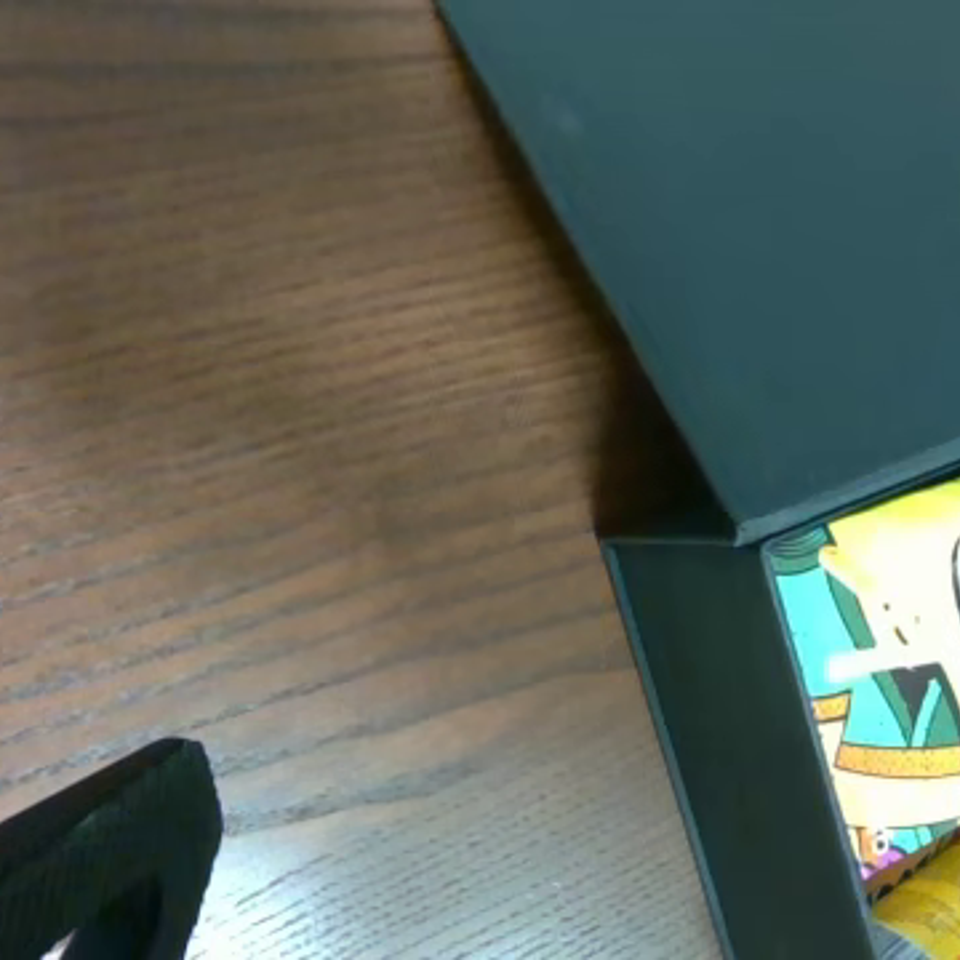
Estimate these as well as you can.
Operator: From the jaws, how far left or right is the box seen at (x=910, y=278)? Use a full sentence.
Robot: The side offset from the fingertips to the box works out to 7.9 cm to the right.
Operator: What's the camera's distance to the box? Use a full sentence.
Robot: The camera's distance to the box comes out to 22.4 cm.
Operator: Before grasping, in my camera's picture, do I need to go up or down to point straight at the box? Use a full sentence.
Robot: In the camera picture, the jaws need to travel toward the box by going up.
